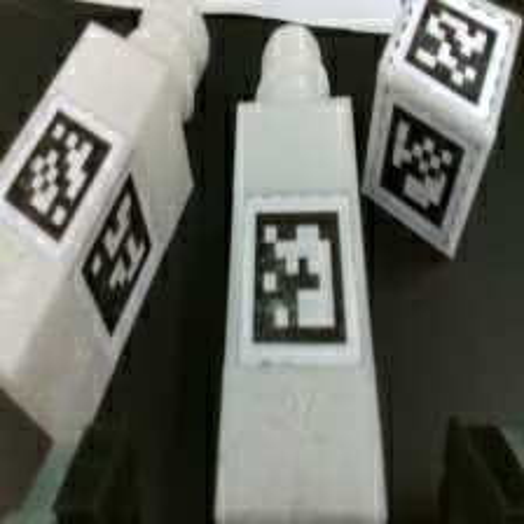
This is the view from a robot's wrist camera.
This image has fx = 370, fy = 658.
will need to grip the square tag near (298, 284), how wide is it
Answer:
24 mm
